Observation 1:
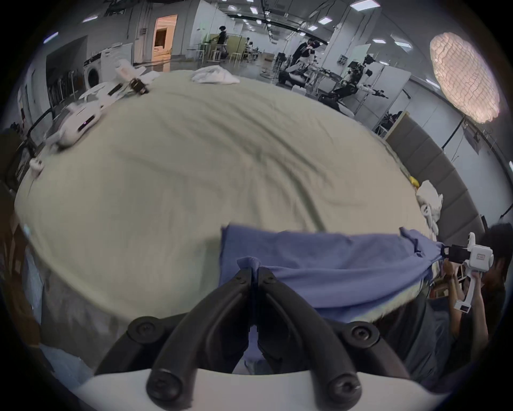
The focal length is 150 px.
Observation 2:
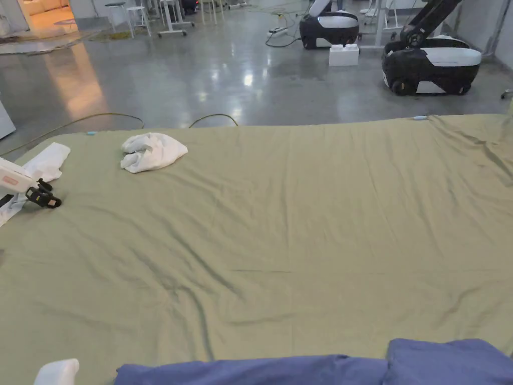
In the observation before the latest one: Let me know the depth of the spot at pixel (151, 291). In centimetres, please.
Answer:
12.6 cm.
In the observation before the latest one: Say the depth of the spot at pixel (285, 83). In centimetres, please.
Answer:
287.9 cm.
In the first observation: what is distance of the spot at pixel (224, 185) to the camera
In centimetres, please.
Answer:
22.9 cm.
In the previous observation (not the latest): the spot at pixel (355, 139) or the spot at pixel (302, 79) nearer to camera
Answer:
The spot at pixel (355, 139).
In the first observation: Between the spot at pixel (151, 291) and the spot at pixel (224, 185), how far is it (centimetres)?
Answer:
17.9 cm.
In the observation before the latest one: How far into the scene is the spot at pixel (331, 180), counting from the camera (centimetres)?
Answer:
31.4 cm.
